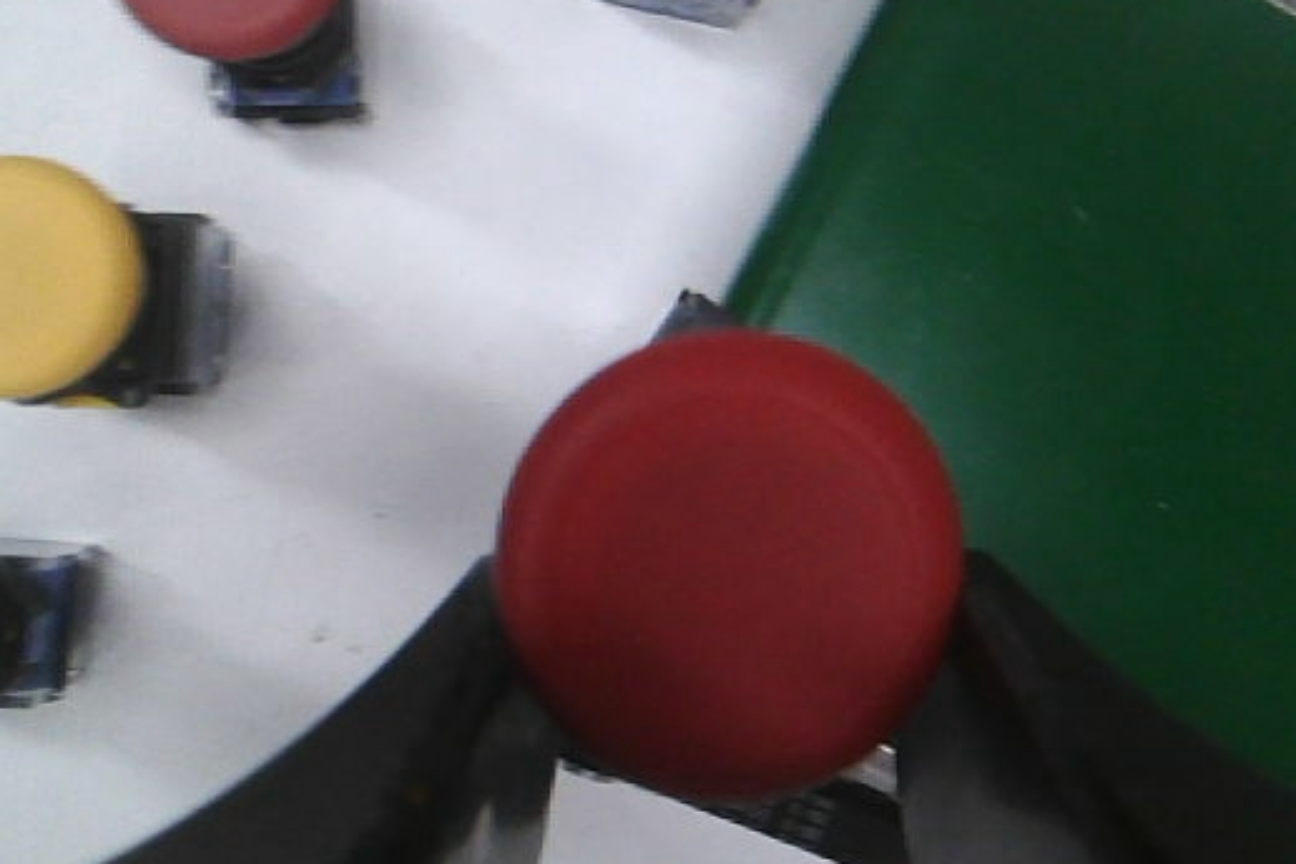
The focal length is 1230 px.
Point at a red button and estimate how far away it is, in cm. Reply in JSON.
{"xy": [729, 533], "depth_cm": 10.0}
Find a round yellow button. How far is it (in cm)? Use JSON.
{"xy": [31, 267], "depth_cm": 19.3}
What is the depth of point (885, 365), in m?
0.22
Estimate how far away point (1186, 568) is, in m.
0.22
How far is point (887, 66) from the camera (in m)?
0.22
